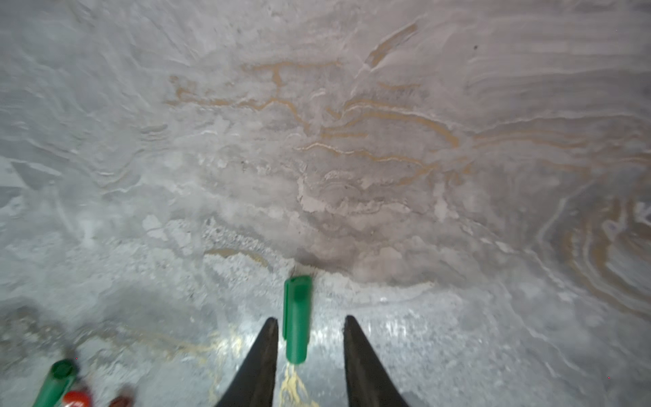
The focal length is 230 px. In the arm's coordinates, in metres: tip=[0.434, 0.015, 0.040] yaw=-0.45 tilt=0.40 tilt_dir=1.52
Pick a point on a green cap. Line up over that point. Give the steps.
Green cap: at (298, 317)
Spot straight below the gripper: (321, 299)
Error right in the picture ≈ -0.011 m
Error up in the picture ≈ -0.005 m
Picture right, in the arm's axes = (cos(yaw), sin(yaw)) = (cos(-0.45), sin(-0.45)) = (0.900, -0.435)
Picture up, in the arm's axes = (-sin(yaw), cos(yaw)) = (0.435, 0.900)
Move = error right * picture right + error up * picture up = -0.011 * (0.900, -0.435) + (-0.005) * (0.435, 0.900) = (-0.012, 0.000) m
New position = tip + move = (0.434, 0.015) + (-0.012, 0.000) = (0.422, 0.015) m
Distance to move = sqrt((-0.012)^2 + 0.000^2) = 0.012 m
Lined up already (within 0.02 m)? 0.012 < 0.02, so yes
